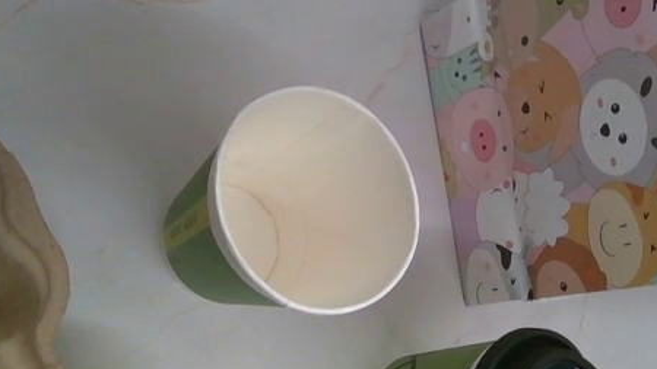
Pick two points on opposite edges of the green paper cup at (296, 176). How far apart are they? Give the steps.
Actual size ≈ 8.3 cm
Endpoints: (282, 305), (307, 88)
Size in pixels = √((307 − 282)² + (305 − 88)²) = 218 px
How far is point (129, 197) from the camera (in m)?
0.276
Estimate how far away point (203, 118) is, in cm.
30.6
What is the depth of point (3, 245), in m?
0.208
